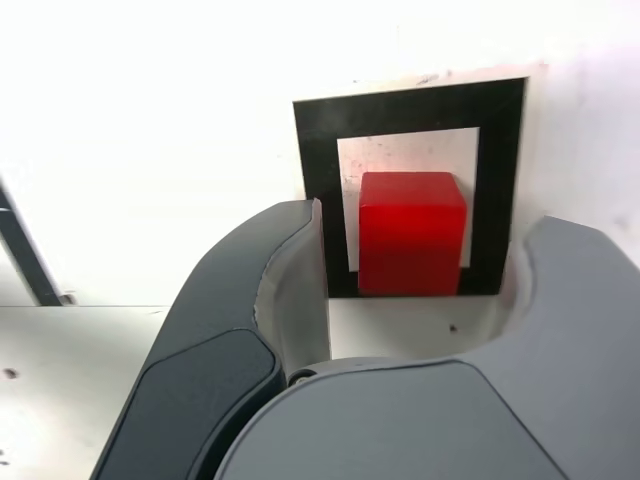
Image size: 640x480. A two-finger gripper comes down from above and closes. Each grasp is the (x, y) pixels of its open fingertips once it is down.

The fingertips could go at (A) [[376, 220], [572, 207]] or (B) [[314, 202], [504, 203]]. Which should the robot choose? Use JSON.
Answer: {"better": "B", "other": "finger_hits_object"}

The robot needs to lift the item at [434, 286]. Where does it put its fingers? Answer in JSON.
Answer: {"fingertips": [[338, 221], [476, 220]]}

